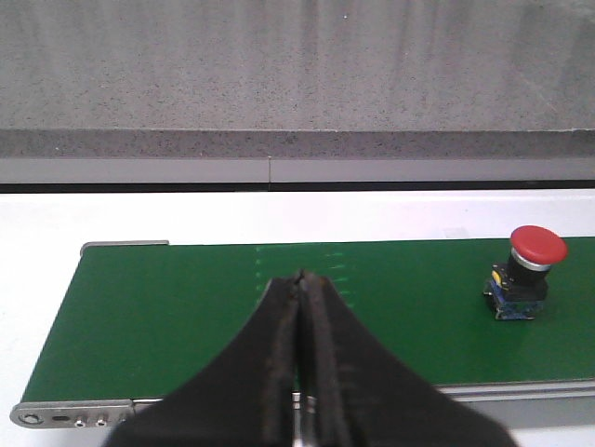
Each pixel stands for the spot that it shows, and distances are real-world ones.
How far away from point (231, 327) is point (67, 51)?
550 millimetres

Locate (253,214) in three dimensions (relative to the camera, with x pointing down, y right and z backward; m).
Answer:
(0.015, -0.056, -0.564)

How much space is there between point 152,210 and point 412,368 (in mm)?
365

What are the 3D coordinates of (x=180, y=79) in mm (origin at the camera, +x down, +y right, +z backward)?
(-170, -162, -633)

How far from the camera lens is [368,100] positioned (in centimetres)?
60.5

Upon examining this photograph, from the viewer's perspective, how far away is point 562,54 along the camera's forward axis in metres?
0.758

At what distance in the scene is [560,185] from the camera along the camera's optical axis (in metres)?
0.630

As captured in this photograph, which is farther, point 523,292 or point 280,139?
point 280,139

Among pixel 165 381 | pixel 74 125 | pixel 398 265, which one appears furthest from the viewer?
pixel 74 125

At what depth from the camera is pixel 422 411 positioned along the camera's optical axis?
6.3 cm

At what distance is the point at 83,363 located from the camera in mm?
330

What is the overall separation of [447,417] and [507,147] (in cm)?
57.1

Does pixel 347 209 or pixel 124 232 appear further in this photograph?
pixel 347 209

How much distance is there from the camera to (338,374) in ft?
0.237

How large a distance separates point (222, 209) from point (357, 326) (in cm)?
49.2

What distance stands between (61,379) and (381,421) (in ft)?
1.074

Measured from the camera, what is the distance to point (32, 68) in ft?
2.110

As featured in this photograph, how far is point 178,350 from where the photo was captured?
0.340 meters

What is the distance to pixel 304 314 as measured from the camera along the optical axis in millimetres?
103

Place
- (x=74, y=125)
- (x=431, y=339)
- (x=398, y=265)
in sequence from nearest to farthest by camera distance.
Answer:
1. (x=431, y=339)
2. (x=398, y=265)
3. (x=74, y=125)

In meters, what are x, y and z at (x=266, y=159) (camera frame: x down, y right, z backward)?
(-0.054, -0.040, -0.574)

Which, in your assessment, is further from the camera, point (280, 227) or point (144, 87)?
point (144, 87)

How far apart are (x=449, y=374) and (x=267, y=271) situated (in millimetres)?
168
